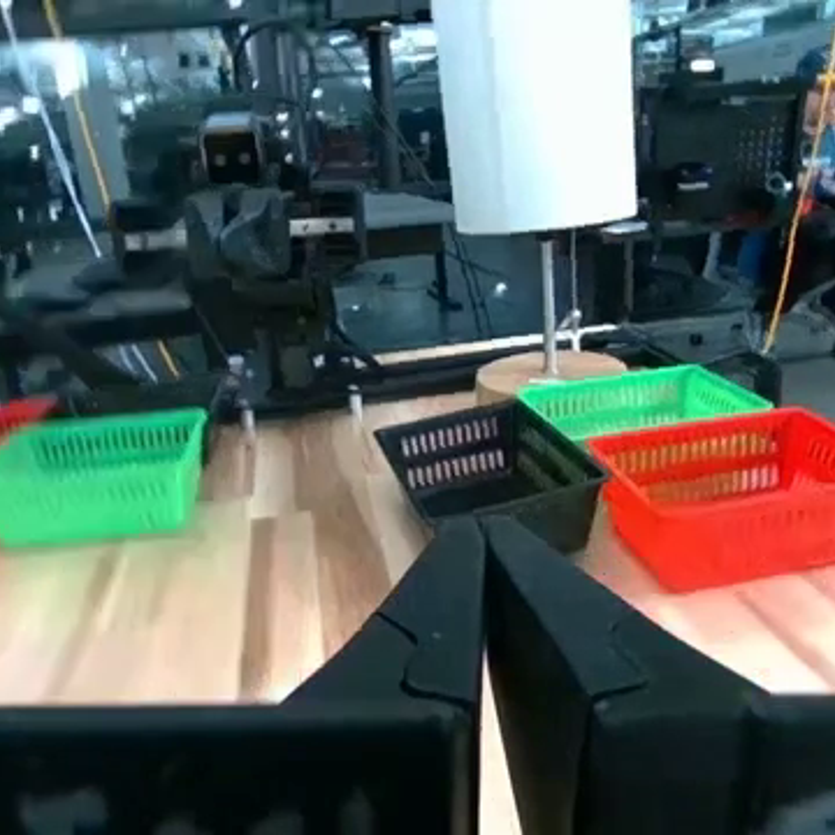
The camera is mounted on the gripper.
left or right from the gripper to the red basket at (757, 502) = right
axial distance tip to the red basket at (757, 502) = 246 millimetres
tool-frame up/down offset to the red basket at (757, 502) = down: 117 millimetres
